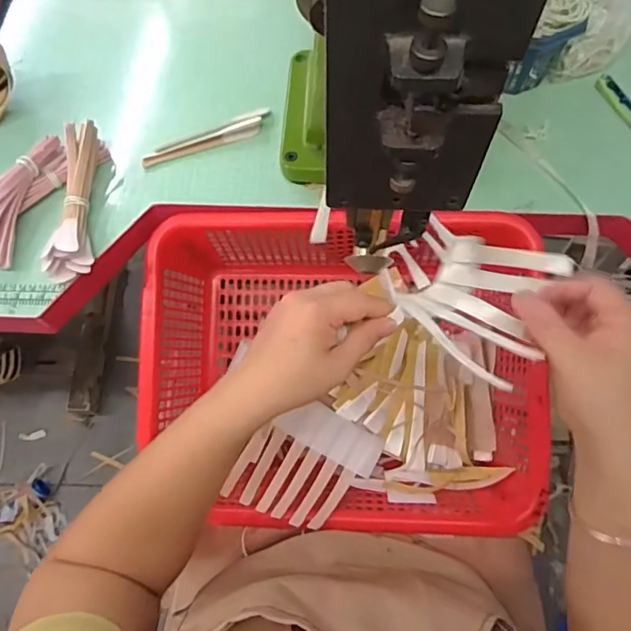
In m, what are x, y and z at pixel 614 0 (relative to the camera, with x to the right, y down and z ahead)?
(0.336, -0.354, 0.579)

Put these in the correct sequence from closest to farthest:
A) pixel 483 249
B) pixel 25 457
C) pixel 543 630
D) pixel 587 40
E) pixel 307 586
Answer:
pixel 307 586 → pixel 483 249 → pixel 543 630 → pixel 587 40 → pixel 25 457

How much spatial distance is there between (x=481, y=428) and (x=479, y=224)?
9.27 inches

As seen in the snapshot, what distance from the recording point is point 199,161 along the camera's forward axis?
582mm

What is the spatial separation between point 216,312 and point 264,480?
0.722 ft

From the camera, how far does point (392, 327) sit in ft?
1.228

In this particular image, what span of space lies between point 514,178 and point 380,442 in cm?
32.7

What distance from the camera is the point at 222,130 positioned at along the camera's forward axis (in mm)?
590

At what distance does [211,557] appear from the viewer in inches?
21.94

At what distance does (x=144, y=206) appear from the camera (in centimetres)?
56.6

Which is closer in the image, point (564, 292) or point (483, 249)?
point (564, 292)

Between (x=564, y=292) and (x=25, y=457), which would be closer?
(x=564, y=292)

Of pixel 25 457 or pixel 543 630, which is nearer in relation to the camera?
pixel 543 630

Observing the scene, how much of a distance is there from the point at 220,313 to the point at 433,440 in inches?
11.99

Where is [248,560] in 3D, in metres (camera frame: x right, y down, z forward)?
(-0.058, 0.210, 0.442)

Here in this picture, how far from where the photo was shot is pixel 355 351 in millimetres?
359

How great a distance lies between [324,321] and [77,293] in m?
0.303

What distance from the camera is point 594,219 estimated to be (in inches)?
21.21

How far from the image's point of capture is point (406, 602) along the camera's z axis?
1.068 feet

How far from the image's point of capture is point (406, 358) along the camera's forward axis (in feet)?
2.034

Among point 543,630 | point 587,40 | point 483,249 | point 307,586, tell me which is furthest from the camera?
point 587,40

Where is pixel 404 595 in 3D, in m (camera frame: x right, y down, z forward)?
(0.058, 0.181, 0.333)

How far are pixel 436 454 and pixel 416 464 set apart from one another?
2.7cm
